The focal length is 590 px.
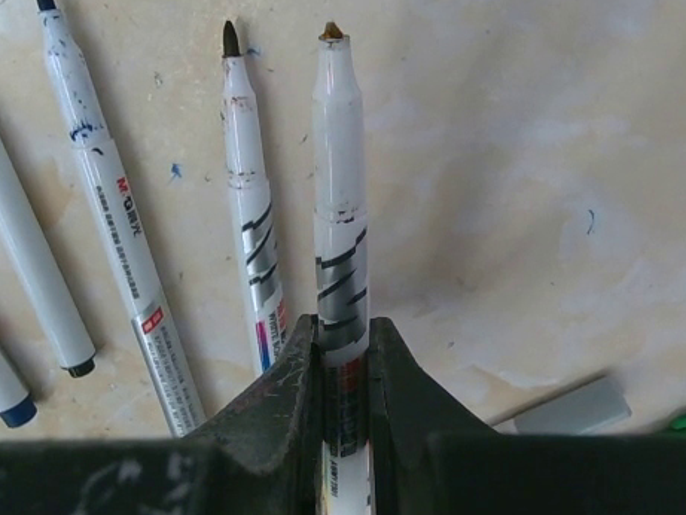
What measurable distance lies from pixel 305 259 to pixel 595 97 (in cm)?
8.1

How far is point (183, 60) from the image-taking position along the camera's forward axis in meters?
0.133

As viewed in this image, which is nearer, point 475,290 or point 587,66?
point 587,66

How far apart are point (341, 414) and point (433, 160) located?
0.069m

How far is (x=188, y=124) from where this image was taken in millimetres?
139

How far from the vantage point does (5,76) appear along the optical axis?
138mm

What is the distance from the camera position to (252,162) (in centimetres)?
13.5

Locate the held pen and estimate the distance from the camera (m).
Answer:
[341, 177], 0.098 m

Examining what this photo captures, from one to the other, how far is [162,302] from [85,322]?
0.028m

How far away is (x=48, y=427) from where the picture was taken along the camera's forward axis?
0.190 metres

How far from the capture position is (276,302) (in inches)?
6.00

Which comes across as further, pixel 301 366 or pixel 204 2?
pixel 204 2

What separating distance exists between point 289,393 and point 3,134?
105mm

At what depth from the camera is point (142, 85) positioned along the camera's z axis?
136 millimetres

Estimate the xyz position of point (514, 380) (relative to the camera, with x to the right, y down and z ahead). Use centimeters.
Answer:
(4.9, 3.5, 16.6)

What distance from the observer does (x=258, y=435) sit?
7.6 cm

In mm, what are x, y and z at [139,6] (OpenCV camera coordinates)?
(-45, -55, 128)

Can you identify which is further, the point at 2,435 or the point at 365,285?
the point at 2,435
